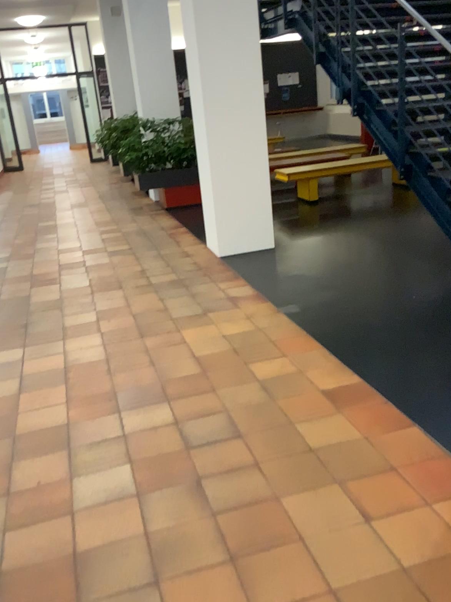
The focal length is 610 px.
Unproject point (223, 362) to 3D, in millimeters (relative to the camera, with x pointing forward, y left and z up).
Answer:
(3594, 13, -360)

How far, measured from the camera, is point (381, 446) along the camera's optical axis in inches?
102

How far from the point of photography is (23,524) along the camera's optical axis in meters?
2.36

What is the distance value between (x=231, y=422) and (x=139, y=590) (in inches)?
41.4

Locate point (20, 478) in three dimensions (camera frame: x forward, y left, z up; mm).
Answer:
(2666, 883, -764)

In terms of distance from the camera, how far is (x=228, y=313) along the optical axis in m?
4.39

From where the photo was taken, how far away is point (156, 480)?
99.2 inches

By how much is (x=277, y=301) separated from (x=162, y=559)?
266cm

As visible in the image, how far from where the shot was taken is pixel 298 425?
9.22 feet

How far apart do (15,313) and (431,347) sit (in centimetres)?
317

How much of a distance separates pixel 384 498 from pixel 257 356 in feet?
4.81

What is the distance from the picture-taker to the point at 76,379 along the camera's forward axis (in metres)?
3.58

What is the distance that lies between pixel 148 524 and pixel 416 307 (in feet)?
8.27

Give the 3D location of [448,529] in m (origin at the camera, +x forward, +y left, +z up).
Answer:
(2.08, -0.77, -0.79)

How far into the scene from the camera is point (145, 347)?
3939 millimetres

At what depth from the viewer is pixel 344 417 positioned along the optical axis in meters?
2.85

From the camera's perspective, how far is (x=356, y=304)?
4.28m
